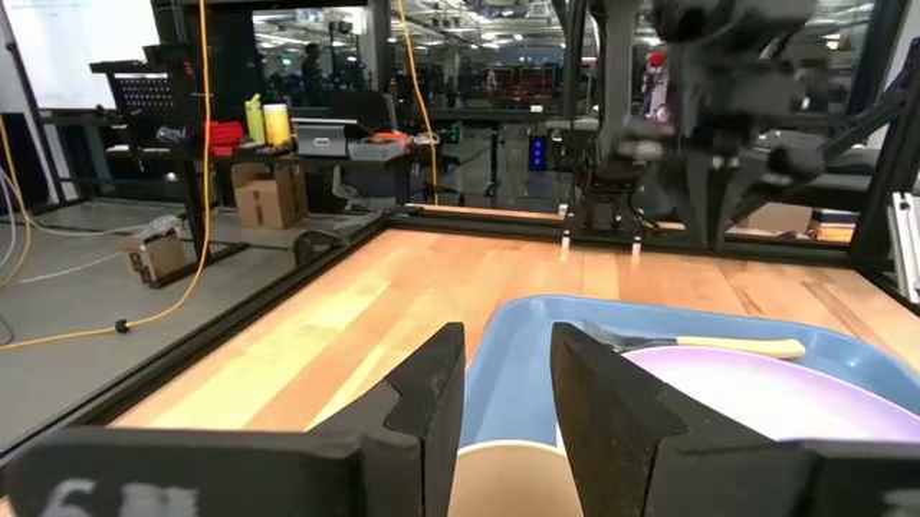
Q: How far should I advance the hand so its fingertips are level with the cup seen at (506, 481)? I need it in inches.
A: The cup seen at (506, 481) is 2.1 inches ahead.
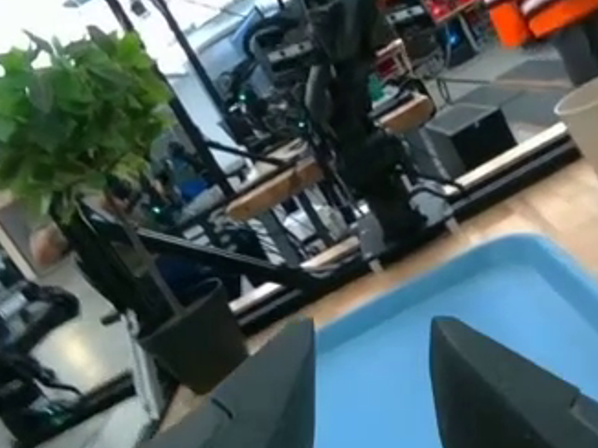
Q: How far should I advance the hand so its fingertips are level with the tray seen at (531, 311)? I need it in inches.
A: The tray seen at (531, 311) is 13.4 inches ahead.
